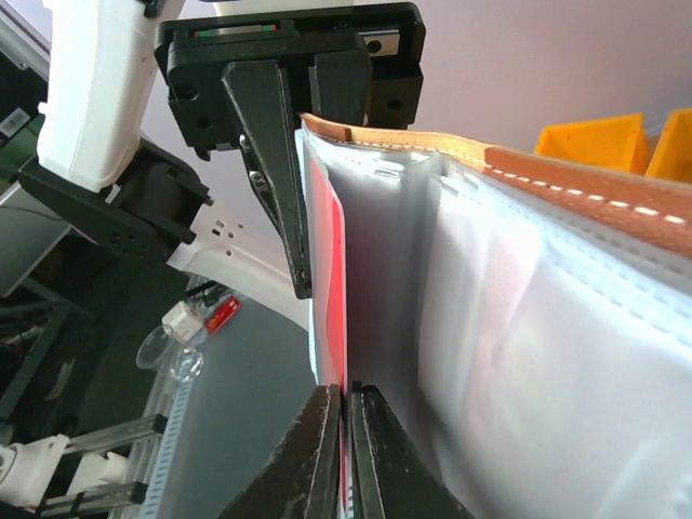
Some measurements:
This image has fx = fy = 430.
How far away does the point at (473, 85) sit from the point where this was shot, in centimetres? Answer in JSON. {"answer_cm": 60.9}
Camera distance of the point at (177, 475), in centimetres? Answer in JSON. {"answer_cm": 67.7}
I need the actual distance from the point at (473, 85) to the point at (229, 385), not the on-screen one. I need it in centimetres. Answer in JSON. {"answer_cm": 62.2}
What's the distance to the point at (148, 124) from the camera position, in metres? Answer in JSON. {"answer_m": 0.680}
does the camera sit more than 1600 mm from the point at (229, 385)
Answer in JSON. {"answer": false}
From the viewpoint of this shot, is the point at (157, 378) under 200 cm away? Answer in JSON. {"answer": true}
